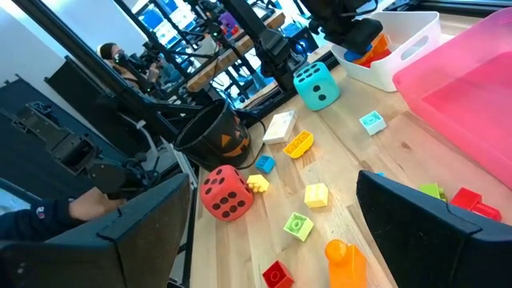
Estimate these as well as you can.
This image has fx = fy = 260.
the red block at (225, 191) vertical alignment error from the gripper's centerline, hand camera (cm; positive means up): -20.4
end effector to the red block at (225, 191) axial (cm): 33.2
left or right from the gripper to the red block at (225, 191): left
